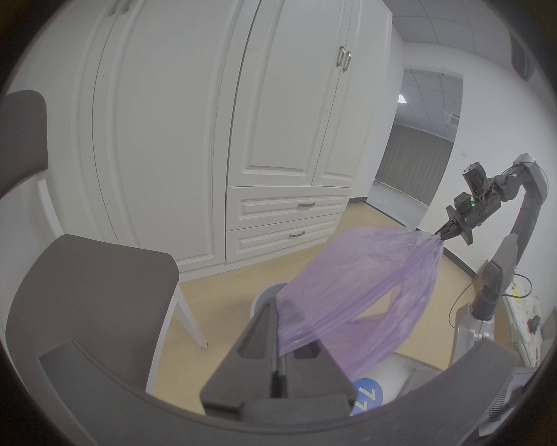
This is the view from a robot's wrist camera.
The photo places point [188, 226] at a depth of 0.48 meters.
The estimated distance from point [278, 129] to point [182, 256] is 0.60 meters.
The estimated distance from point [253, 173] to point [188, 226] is 0.30 meters.
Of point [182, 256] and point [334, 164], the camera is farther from point [334, 164].
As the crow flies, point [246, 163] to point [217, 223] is 0.25 meters.
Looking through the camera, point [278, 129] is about 0.47 meters away.
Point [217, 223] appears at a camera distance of 0.54 meters.
